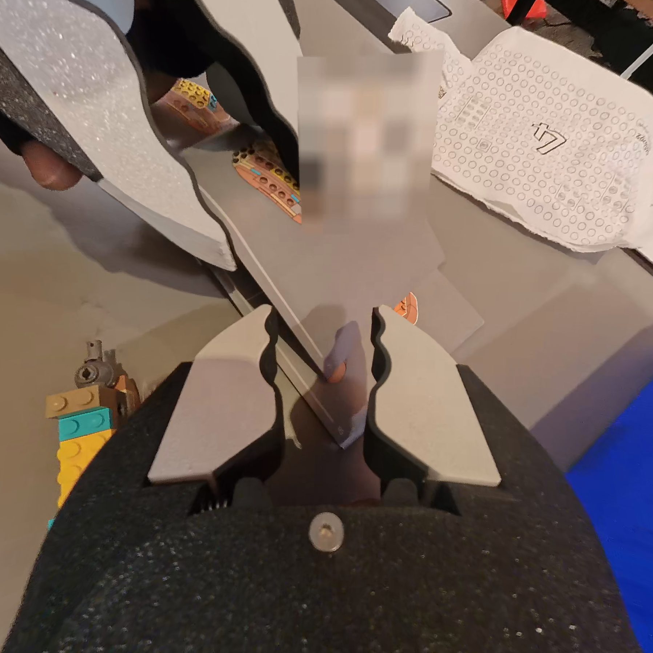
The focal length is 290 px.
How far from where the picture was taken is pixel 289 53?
0.359 feet

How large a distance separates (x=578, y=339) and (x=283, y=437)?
0.232 m

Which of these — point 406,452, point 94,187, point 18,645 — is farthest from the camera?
point 94,187

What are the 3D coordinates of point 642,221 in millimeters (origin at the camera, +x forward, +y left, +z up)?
(232, -248, 82)

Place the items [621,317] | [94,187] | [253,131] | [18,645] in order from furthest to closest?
[621,317] → [94,187] → [253,131] → [18,645]

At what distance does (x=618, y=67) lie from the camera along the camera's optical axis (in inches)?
43.95

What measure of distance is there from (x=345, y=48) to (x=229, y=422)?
35.2cm

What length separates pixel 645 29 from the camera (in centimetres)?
102.1

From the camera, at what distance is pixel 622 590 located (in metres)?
0.091

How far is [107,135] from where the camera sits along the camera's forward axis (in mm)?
88

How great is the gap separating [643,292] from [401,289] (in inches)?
8.31

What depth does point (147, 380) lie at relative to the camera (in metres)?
0.146

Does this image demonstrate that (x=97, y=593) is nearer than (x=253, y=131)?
Yes

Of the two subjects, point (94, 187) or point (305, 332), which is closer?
point (305, 332)

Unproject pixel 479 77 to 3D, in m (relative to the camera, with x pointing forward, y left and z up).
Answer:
(0.255, -0.131, 0.213)

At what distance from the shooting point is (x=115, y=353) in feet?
0.486

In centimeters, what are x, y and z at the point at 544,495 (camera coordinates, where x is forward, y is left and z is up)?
(5.9, -4.4, -3.4)

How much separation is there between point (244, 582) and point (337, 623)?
1.4 cm

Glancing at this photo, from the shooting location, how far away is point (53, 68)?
0.253 ft

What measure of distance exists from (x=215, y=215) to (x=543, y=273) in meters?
0.235

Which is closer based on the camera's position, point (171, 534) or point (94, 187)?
point (171, 534)

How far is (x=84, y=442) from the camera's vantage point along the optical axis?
10.6 cm
